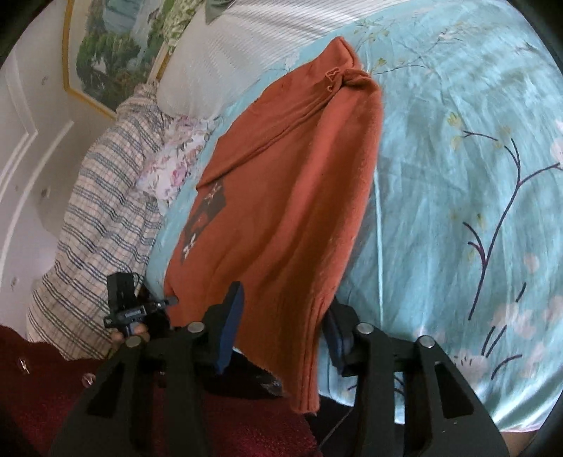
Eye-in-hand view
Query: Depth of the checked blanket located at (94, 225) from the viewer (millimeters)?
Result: 579 millimeters
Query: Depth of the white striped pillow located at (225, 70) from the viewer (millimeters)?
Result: 591 millimeters
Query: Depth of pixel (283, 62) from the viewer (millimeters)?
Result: 526 millimeters
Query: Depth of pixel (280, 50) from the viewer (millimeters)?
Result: 496 millimeters
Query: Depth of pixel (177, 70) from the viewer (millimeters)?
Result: 602 millimeters
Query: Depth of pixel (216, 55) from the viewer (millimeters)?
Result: 530 millimeters
